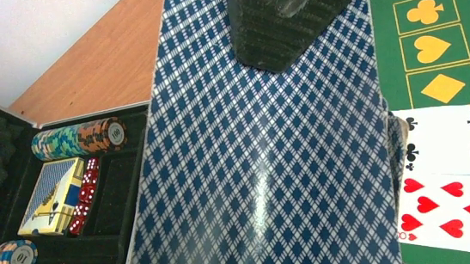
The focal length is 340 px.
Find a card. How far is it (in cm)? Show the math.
Pixel: (460, 212)
Edges: (459, 250), (460, 176)
Size in the image = sqrt((460 - 459)**2 + (250 - 176)**2) = 74 px
Actual size ~ 5.5 cm
Distance from the camera = focal length * actual size / size in the image = 340 * 5.5 / 74 = 25.3 cm
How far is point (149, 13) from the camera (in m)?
0.522
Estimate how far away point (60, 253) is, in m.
0.380
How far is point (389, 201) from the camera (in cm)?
6.8
